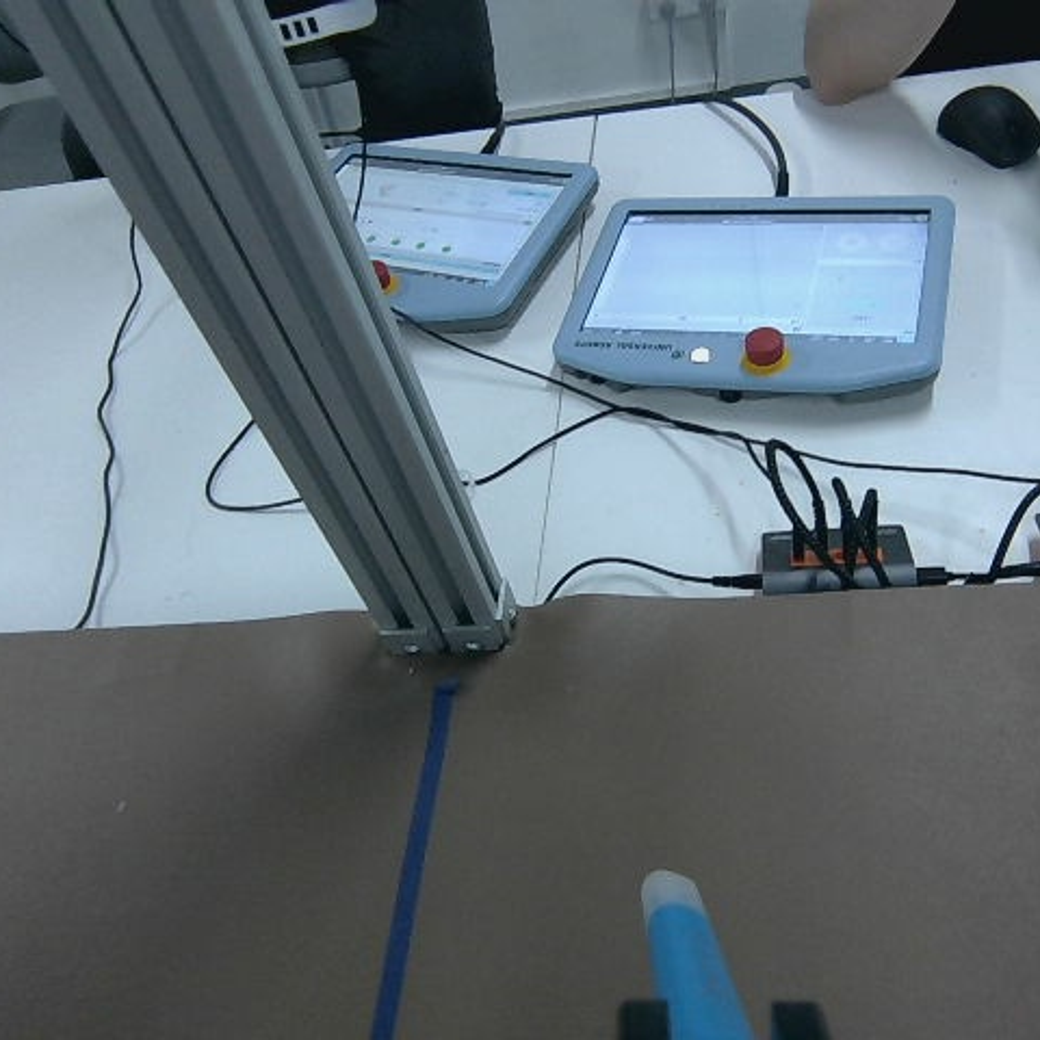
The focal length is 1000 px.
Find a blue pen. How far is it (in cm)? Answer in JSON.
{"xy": [698, 991], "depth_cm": 18.0}
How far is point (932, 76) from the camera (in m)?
1.096
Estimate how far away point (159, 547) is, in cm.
76.3
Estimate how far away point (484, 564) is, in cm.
48.4
